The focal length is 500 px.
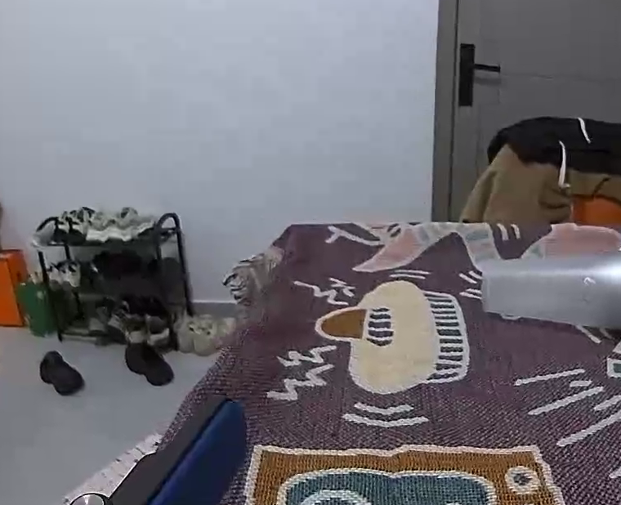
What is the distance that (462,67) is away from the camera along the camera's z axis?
67.80 inches

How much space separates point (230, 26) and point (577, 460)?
187.6 cm

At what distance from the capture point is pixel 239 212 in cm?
200.7

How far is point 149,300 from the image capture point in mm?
1978

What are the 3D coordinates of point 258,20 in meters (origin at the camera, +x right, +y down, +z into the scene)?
(-0.239, -0.863, 1.764)

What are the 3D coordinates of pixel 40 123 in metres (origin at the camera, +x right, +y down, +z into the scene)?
(-1.263, -0.552, 1.999)

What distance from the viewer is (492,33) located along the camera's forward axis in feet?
5.46

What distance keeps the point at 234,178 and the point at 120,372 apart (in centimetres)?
87.4

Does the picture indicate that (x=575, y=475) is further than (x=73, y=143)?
No

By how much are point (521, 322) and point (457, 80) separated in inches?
59.08

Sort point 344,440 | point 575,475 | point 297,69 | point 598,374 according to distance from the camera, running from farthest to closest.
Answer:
point 297,69, point 598,374, point 344,440, point 575,475

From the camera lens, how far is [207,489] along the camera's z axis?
95 millimetres

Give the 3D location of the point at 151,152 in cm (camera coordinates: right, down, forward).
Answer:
(-66.9, -39.6, 197.4)

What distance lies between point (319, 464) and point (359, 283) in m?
0.30

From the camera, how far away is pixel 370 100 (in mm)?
1810

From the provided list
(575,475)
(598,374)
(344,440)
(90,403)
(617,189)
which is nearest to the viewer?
(575,475)

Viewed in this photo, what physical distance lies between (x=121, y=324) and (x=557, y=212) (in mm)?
1676

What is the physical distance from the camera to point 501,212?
117.0 centimetres

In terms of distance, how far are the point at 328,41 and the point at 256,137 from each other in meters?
0.45

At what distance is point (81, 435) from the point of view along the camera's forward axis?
4.816ft

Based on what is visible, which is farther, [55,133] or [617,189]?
[55,133]

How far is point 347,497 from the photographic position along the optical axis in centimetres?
26.8

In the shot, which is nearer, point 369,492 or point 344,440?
point 369,492
